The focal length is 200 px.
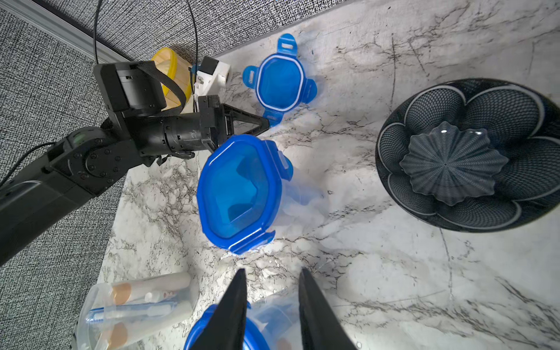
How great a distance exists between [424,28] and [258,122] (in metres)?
0.243

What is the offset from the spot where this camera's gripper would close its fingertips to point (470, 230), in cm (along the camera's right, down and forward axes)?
(14.2, -1.0, 4.5)

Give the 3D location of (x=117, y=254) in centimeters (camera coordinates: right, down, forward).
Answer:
(-43.6, 22.2, 55.0)

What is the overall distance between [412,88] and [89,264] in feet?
3.041

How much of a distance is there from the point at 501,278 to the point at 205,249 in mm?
381

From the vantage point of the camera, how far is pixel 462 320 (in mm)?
172

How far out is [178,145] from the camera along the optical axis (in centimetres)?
28.0

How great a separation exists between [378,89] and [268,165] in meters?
0.208

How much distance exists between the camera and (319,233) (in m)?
0.257

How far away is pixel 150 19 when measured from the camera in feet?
1.582

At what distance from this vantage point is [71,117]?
572 millimetres

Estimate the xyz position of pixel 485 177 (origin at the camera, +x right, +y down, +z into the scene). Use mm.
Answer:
(187, 7, 172)

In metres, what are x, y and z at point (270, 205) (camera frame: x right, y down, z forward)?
(-0.002, 0.023, 0.137)

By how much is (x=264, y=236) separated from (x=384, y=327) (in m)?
0.171

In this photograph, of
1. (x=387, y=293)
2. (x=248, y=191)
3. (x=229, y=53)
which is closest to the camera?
(x=248, y=191)

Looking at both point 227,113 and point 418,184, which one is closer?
point 418,184

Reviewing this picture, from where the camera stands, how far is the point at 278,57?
28.9 cm

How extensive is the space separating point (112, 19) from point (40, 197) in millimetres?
524

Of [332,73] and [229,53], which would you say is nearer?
[332,73]

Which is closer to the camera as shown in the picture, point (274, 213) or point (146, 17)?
point (274, 213)

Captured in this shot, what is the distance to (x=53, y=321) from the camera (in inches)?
22.15

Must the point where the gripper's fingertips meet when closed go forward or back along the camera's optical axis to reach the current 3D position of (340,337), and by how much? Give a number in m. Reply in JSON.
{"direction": "back", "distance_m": 0.037}

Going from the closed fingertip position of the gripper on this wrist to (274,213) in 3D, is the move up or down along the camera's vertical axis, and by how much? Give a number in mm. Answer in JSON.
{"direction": "up", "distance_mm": 22}

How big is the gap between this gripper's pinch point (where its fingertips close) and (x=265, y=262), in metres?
0.212

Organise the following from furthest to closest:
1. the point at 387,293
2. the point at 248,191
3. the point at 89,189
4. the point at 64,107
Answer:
the point at 64,107 → the point at 89,189 → the point at 387,293 → the point at 248,191

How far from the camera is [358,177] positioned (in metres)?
0.248

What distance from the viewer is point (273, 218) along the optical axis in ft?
0.450
